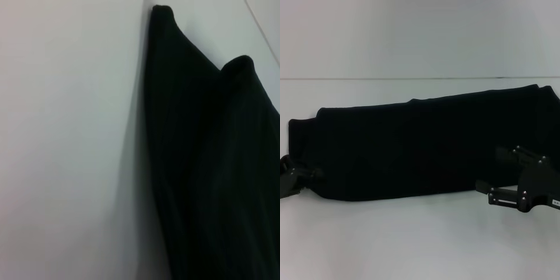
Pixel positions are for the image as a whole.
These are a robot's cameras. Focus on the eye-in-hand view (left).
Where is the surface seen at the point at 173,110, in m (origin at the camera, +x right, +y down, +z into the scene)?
(0.020, -0.017, 0.210)

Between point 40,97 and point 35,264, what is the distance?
6.4 centimetres

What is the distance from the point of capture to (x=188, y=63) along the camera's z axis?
0.231 m

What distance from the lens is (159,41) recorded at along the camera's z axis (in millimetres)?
209

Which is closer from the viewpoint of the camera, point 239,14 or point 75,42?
point 75,42

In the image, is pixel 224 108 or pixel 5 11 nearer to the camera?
pixel 5 11

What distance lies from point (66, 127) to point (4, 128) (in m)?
0.028

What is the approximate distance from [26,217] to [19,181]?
1.3cm

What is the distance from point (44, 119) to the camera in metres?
0.146

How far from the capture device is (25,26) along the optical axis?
0.146 m

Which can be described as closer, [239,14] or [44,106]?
[44,106]

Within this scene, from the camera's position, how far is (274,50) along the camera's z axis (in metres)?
0.390

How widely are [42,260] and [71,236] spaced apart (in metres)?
0.015

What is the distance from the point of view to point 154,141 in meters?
0.191

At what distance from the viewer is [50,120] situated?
0.486ft

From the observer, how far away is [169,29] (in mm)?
217

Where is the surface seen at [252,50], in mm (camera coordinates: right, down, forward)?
(107, -86, 338)
